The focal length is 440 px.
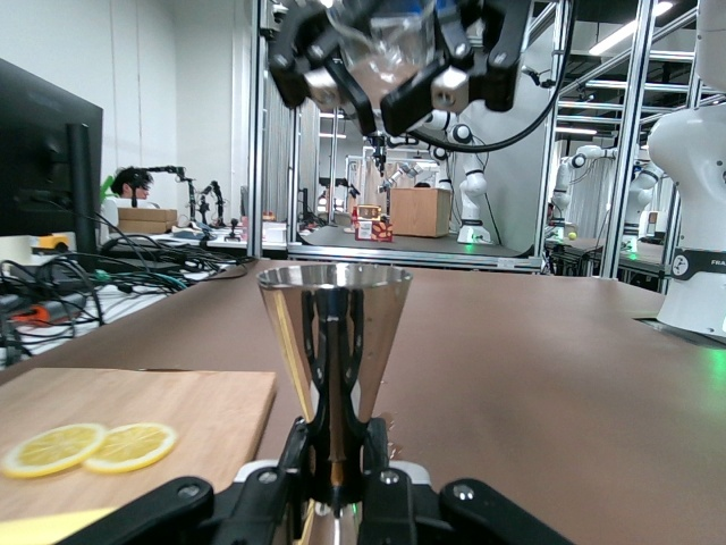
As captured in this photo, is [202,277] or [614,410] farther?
[202,277]

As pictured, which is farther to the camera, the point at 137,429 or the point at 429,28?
the point at 137,429

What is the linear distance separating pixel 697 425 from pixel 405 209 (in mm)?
2678

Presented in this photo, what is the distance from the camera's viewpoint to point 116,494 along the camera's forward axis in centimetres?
25.4

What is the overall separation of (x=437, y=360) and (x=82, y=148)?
0.85 m

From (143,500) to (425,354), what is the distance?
20.33 inches

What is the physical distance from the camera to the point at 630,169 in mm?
1403

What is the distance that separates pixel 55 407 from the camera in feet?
1.17

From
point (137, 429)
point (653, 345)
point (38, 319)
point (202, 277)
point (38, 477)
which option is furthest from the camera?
point (202, 277)

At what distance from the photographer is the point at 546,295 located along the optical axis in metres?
1.12

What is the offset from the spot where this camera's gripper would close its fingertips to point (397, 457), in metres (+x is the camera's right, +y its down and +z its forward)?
(0.035, 0.080, 0.183)

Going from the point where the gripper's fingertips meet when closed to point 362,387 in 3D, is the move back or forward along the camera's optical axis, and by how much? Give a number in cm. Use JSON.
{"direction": "back", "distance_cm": 3.8}

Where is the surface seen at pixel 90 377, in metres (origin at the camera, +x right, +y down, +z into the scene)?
(-0.268, 0.097, 0.421)

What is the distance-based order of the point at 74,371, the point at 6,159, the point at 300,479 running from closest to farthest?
the point at 300,479 → the point at 74,371 → the point at 6,159

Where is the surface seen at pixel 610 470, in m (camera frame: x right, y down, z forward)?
(0.193, 0.153, 0.344)

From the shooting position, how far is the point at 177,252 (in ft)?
3.81

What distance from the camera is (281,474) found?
12.0cm

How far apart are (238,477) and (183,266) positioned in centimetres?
112.4

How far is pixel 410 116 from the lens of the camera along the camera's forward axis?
0.31 metres

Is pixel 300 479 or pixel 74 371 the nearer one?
pixel 300 479

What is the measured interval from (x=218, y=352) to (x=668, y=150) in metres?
0.83

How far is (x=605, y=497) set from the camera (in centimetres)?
31.0

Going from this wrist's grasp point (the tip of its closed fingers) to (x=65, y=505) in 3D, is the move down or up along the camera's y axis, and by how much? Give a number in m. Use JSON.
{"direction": "down", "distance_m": 0.064}

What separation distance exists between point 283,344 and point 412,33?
0.25 m

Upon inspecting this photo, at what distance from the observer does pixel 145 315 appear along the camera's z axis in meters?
0.72

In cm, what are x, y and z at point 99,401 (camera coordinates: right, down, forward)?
(-22.9, 10.6, 37.2)

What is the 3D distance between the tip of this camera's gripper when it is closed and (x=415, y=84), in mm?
238
